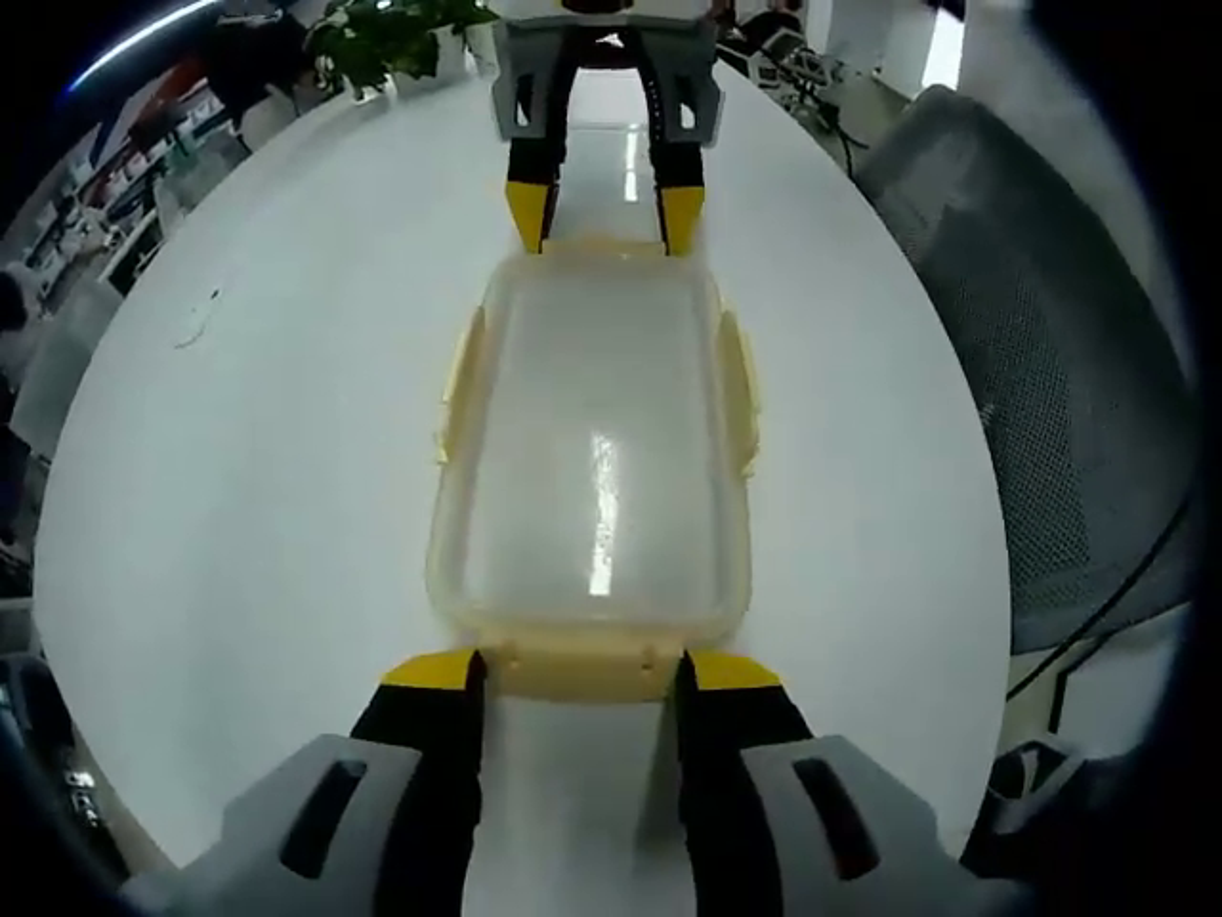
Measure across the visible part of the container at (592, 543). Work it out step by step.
True size ≈ 11.7 cm
Opposite edges: (441, 463), (745, 479)
Apparent size = √((745 - 441)² + (479 - 463)²) = 304 px
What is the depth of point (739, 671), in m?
0.09
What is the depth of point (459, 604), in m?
0.13
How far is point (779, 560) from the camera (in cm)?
13.5
